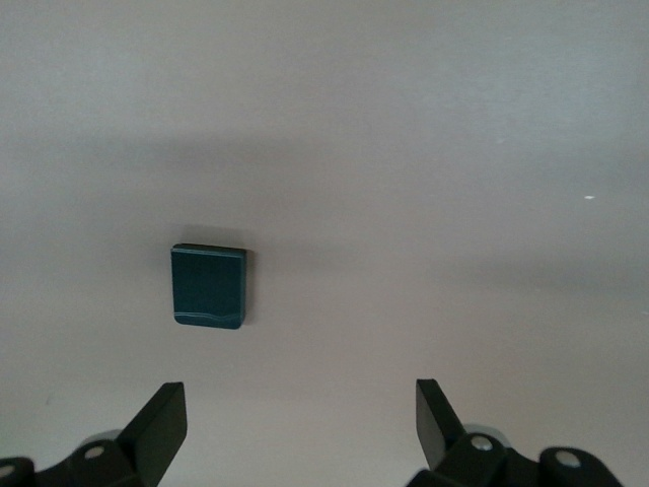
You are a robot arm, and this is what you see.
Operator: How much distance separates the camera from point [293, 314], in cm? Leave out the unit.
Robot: 40.8
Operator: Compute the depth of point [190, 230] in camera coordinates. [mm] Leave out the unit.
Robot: 387
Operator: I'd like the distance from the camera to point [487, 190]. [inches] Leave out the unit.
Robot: 14.1
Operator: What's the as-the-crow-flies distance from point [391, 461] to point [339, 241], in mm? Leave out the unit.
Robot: 276
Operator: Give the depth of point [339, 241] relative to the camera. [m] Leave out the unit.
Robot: 0.381
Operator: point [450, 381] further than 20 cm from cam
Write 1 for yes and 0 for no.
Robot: 1
